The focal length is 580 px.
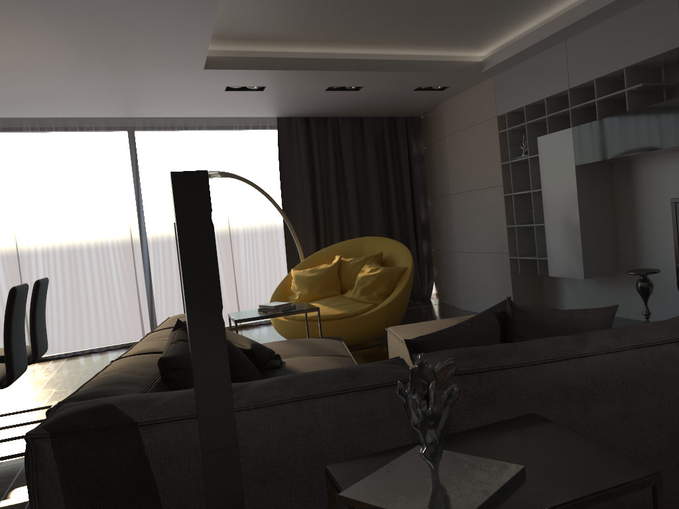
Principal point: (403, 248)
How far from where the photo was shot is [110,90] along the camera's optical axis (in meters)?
5.07

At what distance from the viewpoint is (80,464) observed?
148 centimetres

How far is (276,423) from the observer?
1593 millimetres

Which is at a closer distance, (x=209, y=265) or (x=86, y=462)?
(x=209, y=265)

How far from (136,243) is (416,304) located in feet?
11.6

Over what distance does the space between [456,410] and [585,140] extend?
3.58 m

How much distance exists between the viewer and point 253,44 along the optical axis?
188 inches

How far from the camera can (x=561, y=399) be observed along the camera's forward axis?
5.79ft

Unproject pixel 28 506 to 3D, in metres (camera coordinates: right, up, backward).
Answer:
(-1.71, -1.17, -2.65)

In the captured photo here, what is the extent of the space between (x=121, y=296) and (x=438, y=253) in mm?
3876

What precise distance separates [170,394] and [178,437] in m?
0.17

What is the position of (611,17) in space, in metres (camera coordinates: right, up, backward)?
(1.55, 1.72, -4.34)

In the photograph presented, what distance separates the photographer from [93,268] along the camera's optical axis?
642cm

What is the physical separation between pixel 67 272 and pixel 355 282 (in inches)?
127

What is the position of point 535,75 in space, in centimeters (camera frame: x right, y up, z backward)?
(119, 156, -526)

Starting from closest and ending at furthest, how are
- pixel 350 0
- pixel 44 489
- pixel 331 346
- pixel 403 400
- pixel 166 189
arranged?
pixel 403 400
pixel 44 489
pixel 331 346
pixel 350 0
pixel 166 189

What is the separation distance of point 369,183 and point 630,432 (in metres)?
6.11

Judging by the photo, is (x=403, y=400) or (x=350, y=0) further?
(x=350, y=0)

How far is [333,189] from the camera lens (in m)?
7.37

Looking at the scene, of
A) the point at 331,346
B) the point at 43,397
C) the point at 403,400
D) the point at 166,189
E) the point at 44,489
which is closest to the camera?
the point at 403,400

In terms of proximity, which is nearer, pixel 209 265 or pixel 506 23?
pixel 209 265

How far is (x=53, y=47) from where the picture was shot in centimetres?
389

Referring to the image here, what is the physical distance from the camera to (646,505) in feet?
5.93
